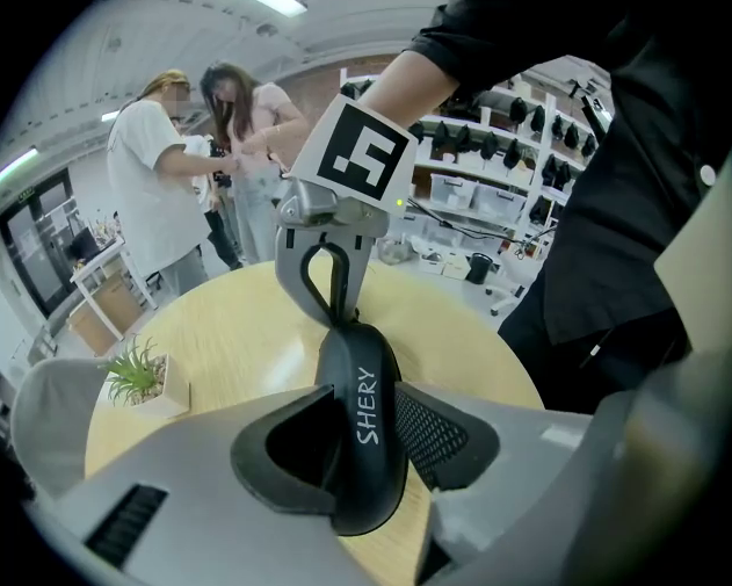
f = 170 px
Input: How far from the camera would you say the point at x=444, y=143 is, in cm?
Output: I'd estimate 134.9cm.
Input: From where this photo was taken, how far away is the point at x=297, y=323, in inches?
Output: Estimated at 8.6in.
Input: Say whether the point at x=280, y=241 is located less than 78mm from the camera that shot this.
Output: nope
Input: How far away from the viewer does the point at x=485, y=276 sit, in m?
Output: 1.635m, roughly.
